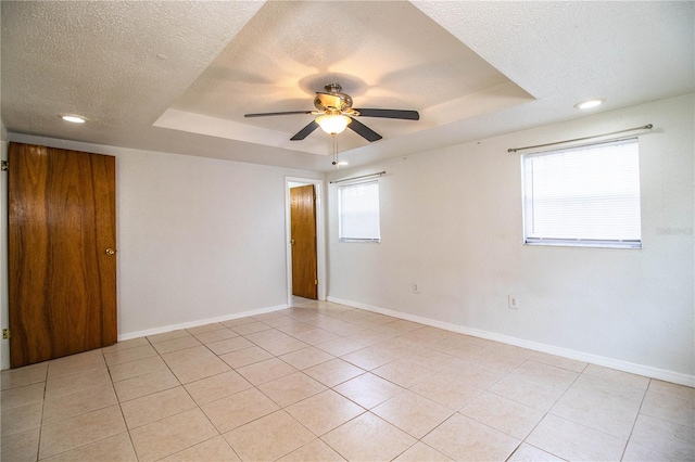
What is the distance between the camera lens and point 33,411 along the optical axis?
2.22 m

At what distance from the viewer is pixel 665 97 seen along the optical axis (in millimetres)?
2473

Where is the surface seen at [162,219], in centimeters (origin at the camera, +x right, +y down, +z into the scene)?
(-224, -14, 394)

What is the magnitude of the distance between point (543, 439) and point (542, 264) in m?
1.72

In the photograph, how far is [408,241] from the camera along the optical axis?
431cm

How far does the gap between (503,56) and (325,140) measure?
8.66 ft

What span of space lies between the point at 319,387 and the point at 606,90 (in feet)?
9.91

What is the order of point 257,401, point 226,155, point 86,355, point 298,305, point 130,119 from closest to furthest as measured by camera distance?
point 257,401, point 130,119, point 86,355, point 226,155, point 298,305

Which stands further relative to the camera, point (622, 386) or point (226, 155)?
point (226, 155)

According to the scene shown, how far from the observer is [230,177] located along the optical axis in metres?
4.47

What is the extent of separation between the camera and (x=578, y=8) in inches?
56.6

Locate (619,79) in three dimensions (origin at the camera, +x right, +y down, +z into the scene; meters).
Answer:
(1.80, -1.00, 2.15)

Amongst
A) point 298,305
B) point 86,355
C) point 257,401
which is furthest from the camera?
point 298,305

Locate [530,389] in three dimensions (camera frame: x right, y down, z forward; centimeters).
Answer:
(136, 118, 241)

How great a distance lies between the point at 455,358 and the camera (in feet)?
9.89

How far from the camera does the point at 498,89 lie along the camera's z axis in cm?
267

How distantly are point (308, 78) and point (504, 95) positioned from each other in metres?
1.57

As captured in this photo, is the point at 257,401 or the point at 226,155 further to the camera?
the point at 226,155

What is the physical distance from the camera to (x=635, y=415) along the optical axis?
6.79ft

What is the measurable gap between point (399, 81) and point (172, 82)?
5.36 feet

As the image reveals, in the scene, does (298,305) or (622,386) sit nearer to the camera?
(622,386)

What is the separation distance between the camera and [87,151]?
347 centimetres

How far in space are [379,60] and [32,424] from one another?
10.8ft
